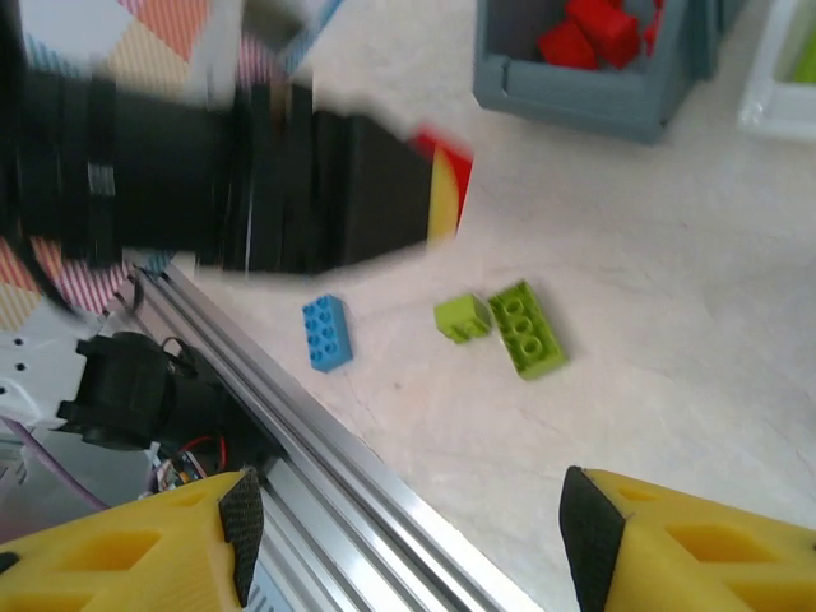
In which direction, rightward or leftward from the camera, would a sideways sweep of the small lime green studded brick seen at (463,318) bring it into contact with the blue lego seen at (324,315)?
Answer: leftward
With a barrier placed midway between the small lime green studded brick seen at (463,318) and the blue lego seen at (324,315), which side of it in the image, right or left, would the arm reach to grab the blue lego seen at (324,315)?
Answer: left
